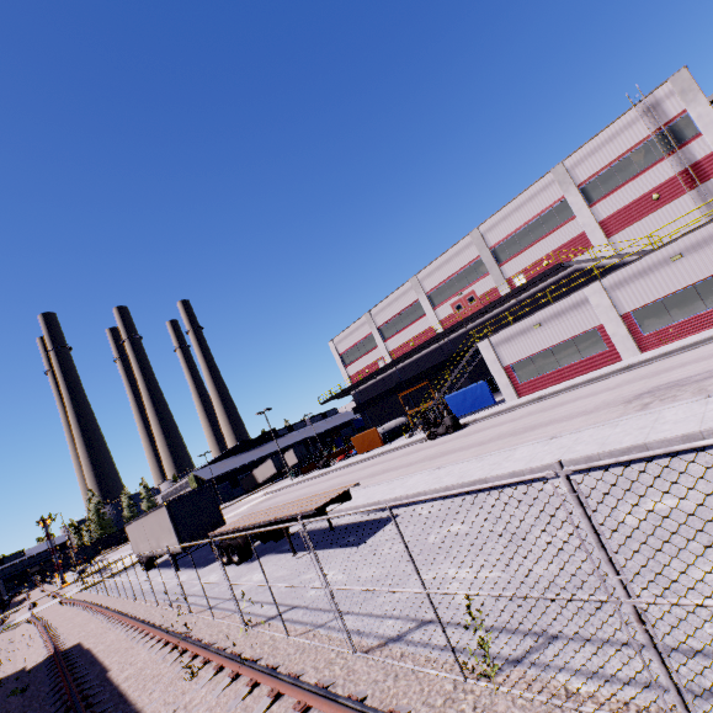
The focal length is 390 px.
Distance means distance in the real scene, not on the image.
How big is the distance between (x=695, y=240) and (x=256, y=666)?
2656 cm

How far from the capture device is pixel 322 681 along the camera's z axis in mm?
5260

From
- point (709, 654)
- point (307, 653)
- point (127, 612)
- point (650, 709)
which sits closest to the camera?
point (650, 709)

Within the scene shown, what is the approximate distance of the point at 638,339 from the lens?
2332cm

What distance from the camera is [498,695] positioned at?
3.91 meters

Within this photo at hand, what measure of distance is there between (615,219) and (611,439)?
26273 millimetres

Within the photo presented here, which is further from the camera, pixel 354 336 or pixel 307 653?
pixel 354 336

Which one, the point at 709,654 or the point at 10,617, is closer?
the point at 709,654

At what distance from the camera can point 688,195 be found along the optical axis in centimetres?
2644

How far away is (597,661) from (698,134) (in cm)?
3403

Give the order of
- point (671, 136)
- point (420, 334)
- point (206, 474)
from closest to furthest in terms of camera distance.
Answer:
point (671, 136)
point (420, 334)
point (206, 474)

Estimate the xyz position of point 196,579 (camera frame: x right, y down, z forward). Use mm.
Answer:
(-7650, 10667, 18353)

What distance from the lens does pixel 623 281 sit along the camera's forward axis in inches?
918

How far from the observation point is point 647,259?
73.5 feet

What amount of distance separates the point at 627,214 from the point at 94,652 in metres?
38.1

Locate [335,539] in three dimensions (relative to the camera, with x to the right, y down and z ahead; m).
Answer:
(-0.78, 6.75, 14.23)

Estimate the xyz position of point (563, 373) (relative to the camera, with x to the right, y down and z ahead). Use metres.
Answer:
(13.79, 1.21, 26.50)

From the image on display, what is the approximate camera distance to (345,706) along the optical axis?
437 centimetres

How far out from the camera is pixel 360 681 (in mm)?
4971

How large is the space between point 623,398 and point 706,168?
21.2 meters

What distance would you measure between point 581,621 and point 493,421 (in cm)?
2089

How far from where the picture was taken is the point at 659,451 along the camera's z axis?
2.62 meters

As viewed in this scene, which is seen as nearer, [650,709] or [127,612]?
[650,709]
